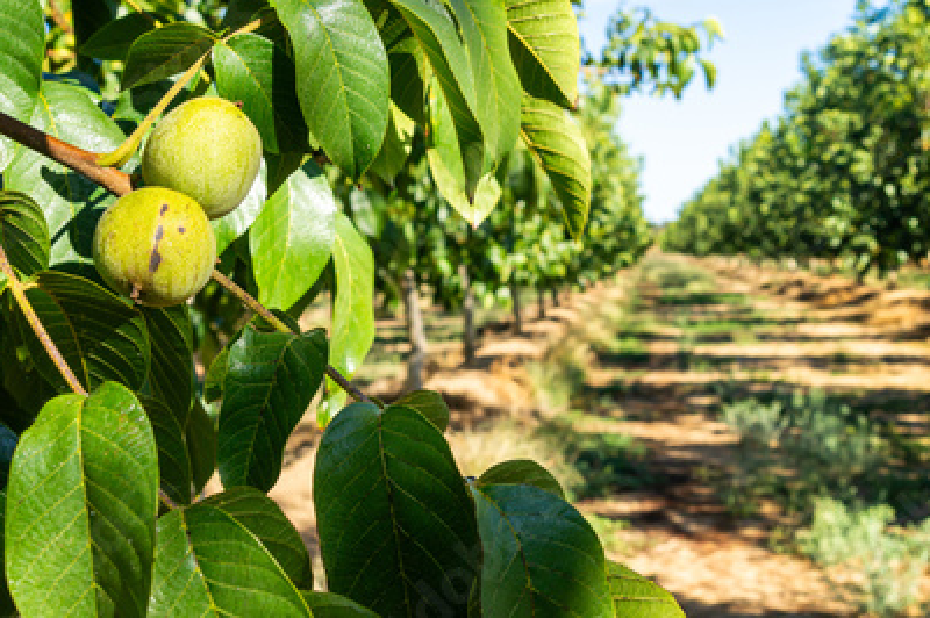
What's the actual width across the green walnut near <154, 247>?
I'd say 4.3 cm.
Give me the depth of the green walnut near <154, 247>.
35.6 cm or so.
